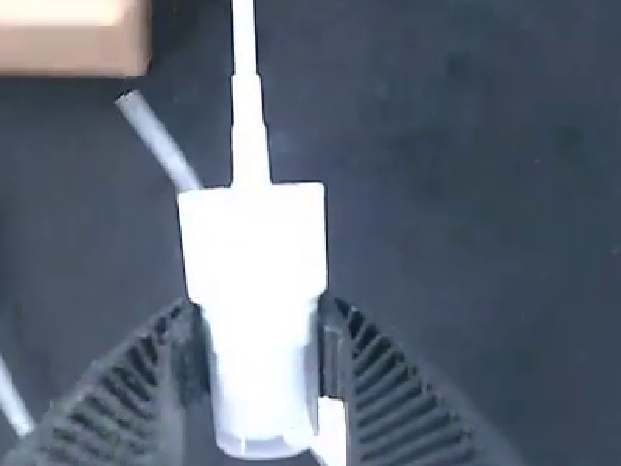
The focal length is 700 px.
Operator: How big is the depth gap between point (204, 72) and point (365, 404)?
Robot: approx. 128 mm
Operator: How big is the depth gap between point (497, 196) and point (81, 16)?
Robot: approx. 59 mm
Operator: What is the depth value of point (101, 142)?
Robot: approx. 226 mm
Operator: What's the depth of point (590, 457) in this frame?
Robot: approx. 246 mm
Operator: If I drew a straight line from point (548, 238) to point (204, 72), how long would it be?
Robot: approx. 130 mm
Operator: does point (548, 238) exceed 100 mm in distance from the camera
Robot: yes
